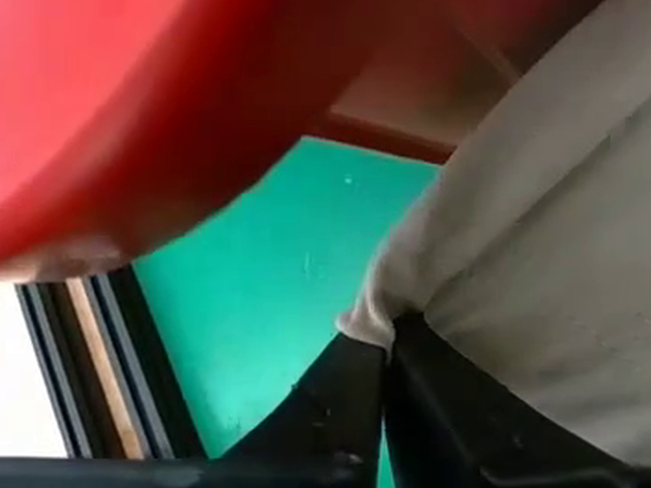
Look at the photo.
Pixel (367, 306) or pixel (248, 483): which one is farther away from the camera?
Pixel (367, 306)
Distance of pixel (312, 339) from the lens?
10.3 inches
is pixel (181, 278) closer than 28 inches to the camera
Yep
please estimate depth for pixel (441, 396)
2.9 inches
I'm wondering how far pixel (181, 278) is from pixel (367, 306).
8.4 inches
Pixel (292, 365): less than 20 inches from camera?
Yep
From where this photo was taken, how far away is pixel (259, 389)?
10.9 inches
